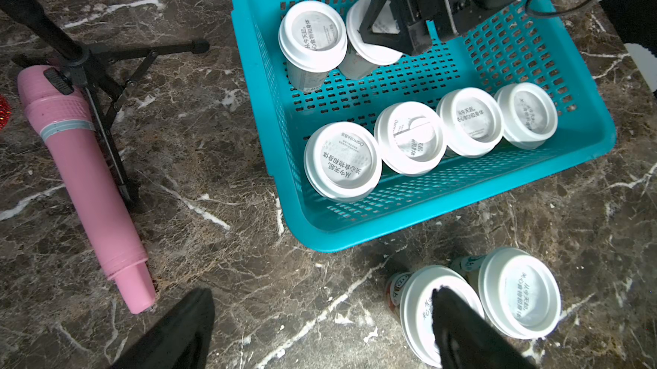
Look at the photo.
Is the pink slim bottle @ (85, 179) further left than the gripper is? Yes.
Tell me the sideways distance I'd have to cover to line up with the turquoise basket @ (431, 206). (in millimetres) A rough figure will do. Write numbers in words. Right eighty-seven millimetres.
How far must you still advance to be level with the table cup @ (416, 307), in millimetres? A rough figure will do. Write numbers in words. Sixty-eight millimetres.
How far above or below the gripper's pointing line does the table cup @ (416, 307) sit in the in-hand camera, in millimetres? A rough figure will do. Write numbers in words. Down one hundred seven millimetres.
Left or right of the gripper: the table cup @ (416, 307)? Right.
